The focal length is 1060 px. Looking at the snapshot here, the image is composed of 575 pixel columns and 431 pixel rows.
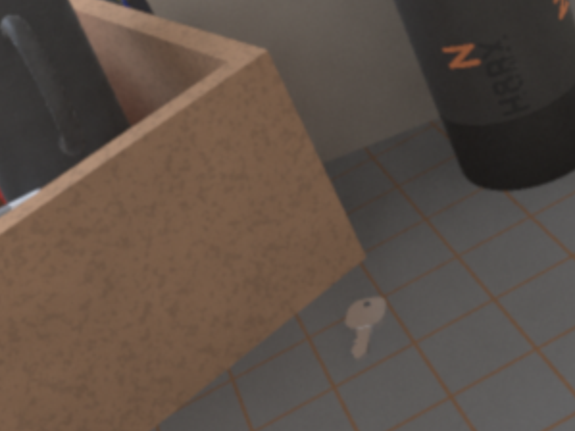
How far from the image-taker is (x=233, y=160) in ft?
1.523

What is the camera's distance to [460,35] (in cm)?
46.6

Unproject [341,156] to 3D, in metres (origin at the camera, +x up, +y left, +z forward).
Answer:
(0.034, -0.031, 0.606)

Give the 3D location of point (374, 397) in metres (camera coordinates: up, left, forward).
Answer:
(-0.074, -0.036, 0.439)

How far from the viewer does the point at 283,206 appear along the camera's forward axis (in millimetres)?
485

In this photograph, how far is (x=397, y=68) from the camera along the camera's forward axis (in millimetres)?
579

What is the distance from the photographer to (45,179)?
0.527 meters

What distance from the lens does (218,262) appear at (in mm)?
475

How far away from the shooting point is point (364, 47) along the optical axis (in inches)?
22.48

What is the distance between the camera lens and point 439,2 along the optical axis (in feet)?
1.507

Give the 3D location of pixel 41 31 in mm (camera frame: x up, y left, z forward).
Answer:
(89, 120, 515)

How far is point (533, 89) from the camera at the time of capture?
478mm
